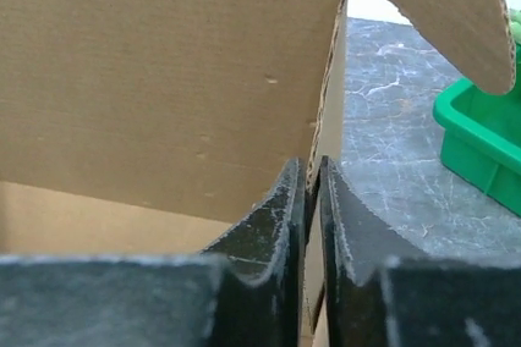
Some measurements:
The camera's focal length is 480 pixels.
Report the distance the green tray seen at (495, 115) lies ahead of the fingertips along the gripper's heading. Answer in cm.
18.2 centimetres

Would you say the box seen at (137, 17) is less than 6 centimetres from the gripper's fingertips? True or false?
false

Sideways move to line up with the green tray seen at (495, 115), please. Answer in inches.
right: 6.3 inches

